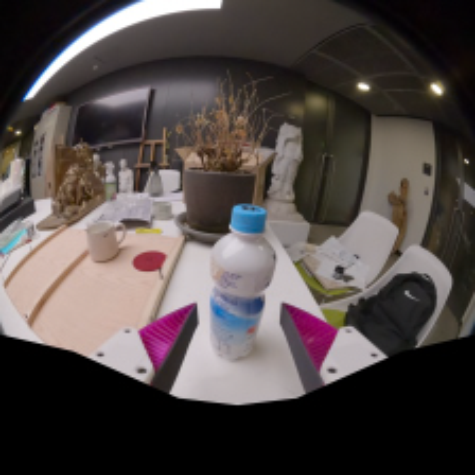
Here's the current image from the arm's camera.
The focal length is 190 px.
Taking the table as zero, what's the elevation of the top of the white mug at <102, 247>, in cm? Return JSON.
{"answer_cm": 7.6}
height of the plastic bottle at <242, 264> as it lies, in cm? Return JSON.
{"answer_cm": 20.4}
